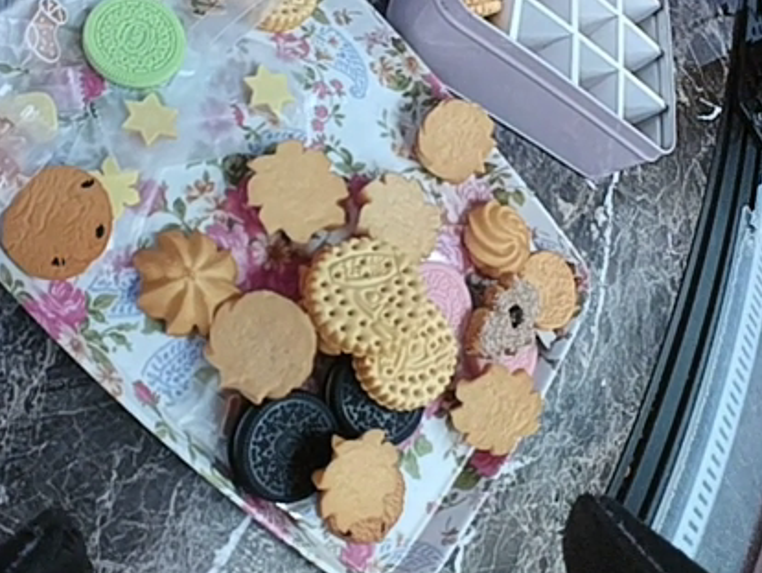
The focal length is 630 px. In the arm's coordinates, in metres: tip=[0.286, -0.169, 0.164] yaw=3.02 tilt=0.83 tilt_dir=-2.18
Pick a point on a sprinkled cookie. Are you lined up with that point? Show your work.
Sprinkled cookie: pixel (56, 229)
Where the gripper would land if lowered straight down: (144, 458)
Error right in the image: about -0.038 m
Error up in the image: about 0.083 m
Image right, in the arm's axes = (cos(yaw), sin(yaw)) = (cos(3.02), sin(3.02)) = (-0.993, 0.121)
Image up, in the arm's axes = (-sin(yaw), cos(yaw)) = (-0.121, -0.993)
Move = error right * image right + error up * image up = -0.038 * (-0.993, 0.121) + 0.083 * (-0.121, -0.993) = (0.028, -0.087) m
Target = tip + move = (0.286, -0.169) + (0.028, -0.087) = (0.314, -0.256) m
Distance to move = sqrt(0.028^2 + (-0.087)^2) = 0.091 m
Lined up (within 0.02 m)? 0.091 >= 0.02, so no
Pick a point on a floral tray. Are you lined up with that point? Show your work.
Floral tray: pixel (370, 94)
Where the gripper would land if lowered straight down: (144, 458)
Error right in the image: about 0.100 m
Error up in the image: about 0.167 m
Image right, in the arm's axes = (cos(yaw), sin(yaw)) = (cos(3.02), sin(3.02)) = (-0.993, 0.121)
Image up, in the arm's axes = (-sin(yaw), cos(yaw)) = (-0.121, -0.993)
Move = error right * image right + error up * image up = 0.100 * (-0.993, 0.121) + 0.167 * (-0.121, -0.993) = (-0.120, -0.154) m
Target = tip + move = (0.286, -0.169) + (-0.120, -0.154) = (0.166, -0.323) m
Distance to move = sqrt((-0.120)^2 + (-0.154)^2) = 0.195 m
Lined up (within 0.02 m)? 0.195 >= 0.02, so no
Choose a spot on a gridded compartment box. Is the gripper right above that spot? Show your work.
Gridded compartment box: pixel (571, 63)
Where the gripper would land if lowered straight down: (144, 458)
Error right in the image: about 0.201 m
Error up in the image: about 0.191 m
Image right, in the arm's axes = (cos(yaw), sin(yaw)) = (cos(3.02), sin(3.02)) = (-0.993, 0.121)
Image up, in the arm's axes = (-sin(yaw), cos(yaw)) = (-0.121, -0.993)
Move = error right * image right + error up * image up = 0.201 * (-0.993, 0.121) + 0.191 * (-0.121, -0.993) = (-0.223, -0.165) m
Target = tip + move = (0.286, -0.169) + (-0.223, -0.165) = (0.063, -0.334) m
Distance to move = sqrt((-0.223)^2 + (-0.165)^2) = 0.277 m
Lined up (within 0.02 m)? 0.277 >= 0.02, so no
